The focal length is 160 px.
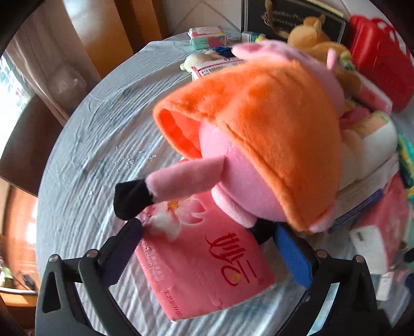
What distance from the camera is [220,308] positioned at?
76 mm

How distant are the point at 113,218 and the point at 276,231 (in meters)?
0.167

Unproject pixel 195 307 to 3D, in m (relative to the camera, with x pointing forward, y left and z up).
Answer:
(0.078, 0.007, -0.088)

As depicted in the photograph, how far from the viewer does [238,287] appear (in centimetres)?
8.2

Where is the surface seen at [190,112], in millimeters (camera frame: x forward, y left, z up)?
(61, 7, 25)

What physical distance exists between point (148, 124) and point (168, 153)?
2.48 inches

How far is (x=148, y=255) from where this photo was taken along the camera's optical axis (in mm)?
95

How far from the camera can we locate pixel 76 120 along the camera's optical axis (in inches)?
9.61

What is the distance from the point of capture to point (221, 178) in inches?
3.11

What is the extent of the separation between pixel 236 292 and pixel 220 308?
0.65 inches

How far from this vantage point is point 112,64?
490mm

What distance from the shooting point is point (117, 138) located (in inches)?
7.99

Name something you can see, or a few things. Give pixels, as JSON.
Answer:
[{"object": "window", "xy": [10, 102]}]

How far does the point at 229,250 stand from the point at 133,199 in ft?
0.213

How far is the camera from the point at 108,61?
1.571ft

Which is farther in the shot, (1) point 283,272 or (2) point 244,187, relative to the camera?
(1) point 283,272

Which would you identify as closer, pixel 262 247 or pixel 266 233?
pixel 266 233

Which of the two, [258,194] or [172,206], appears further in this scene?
[172,206]
